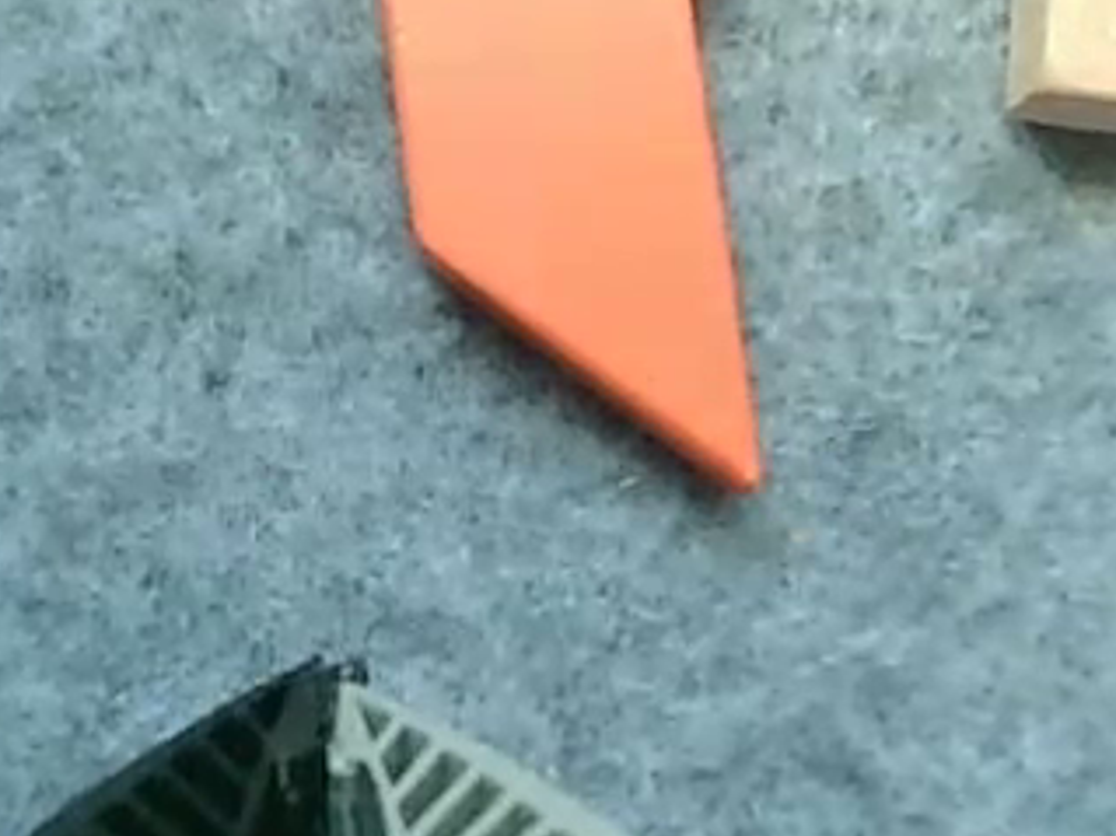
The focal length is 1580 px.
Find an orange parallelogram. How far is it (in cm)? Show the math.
Pixel: (551, 99)
Opposite edges: (395, 109), (700, 62)
Size in pixels = √((700 - 395)² + (109 - 62)²) = 309 px
Physical size ≈ 2.5 cm
Depth = focal length × physical size / size in pixels = 1580 × 2.5 / 309 = 12.8 cm
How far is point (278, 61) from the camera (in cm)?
13.8
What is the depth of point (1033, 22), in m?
0.132
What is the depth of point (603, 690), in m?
0.134
